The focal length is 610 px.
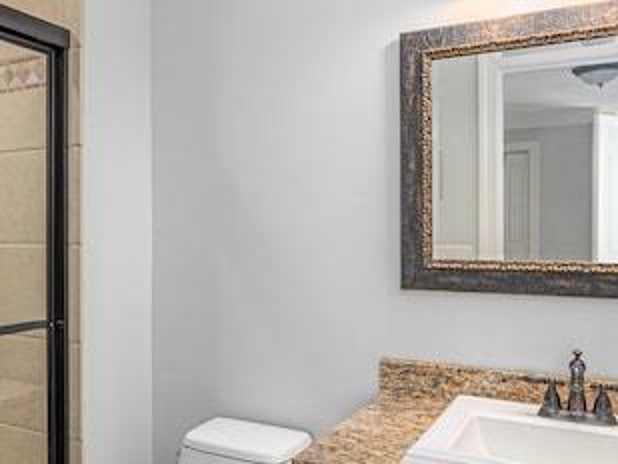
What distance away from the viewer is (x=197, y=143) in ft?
6.64

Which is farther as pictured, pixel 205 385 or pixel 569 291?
pixel 205 385

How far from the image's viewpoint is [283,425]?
1889 mm

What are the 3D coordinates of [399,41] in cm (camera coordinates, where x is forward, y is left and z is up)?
(174, -25, 54)

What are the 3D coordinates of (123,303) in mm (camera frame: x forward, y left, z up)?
(1973, 613, -234)

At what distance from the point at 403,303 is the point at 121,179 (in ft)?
3.22

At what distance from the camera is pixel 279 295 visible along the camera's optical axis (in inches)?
74.8

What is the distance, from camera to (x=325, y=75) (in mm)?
1843

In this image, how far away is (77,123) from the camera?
1833 millimetres

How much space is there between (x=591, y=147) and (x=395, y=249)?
0.56 m

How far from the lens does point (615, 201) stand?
1.53m

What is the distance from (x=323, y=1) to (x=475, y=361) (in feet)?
3.70

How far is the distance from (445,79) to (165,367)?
1292 millimetres

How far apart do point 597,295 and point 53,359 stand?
5.02 ft

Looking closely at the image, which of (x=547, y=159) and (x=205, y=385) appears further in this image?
(x=205, y=385)

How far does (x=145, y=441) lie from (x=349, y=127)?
1.26 metres

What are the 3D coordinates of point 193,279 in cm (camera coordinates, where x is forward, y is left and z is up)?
(203, 39, -16)

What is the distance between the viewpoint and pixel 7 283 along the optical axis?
1.76 meters

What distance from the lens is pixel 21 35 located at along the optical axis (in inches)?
68.0

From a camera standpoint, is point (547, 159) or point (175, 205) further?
point (175, 205)

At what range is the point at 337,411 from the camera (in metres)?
1.82
